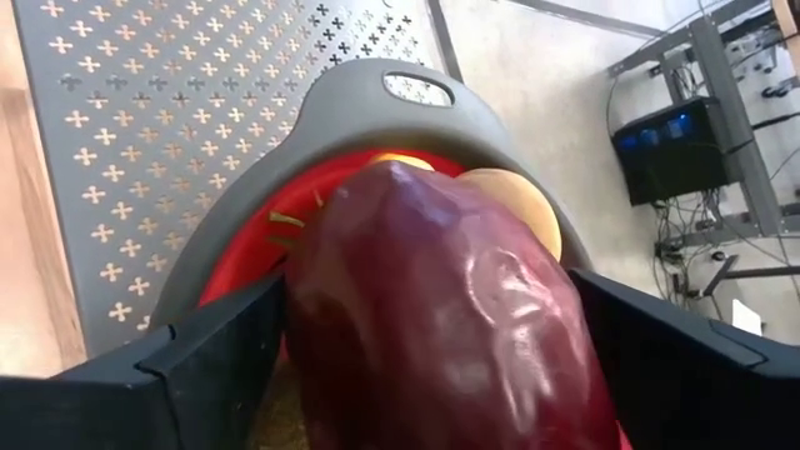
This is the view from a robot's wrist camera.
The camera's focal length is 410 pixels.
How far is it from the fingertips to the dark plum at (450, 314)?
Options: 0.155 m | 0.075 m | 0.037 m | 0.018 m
0.037 m

